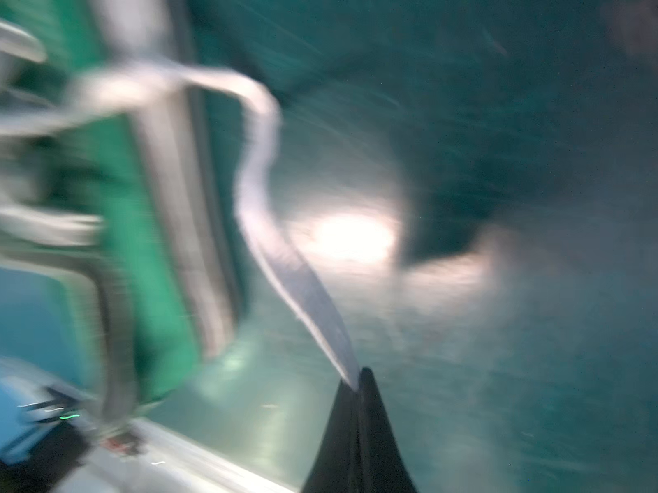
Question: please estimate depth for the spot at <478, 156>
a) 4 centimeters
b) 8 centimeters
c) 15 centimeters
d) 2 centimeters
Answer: b)

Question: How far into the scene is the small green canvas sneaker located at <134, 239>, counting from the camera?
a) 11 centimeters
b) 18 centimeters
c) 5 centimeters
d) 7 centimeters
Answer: a)

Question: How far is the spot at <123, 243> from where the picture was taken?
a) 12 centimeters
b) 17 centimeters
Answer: a)

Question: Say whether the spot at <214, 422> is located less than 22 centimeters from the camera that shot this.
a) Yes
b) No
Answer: b)

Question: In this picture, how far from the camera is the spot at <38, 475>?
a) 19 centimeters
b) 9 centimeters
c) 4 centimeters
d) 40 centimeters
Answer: d)

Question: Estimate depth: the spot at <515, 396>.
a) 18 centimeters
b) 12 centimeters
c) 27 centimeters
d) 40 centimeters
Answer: b)

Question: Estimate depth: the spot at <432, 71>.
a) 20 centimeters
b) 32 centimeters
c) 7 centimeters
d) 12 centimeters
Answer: c)

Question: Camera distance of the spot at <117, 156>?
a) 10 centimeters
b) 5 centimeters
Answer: a)

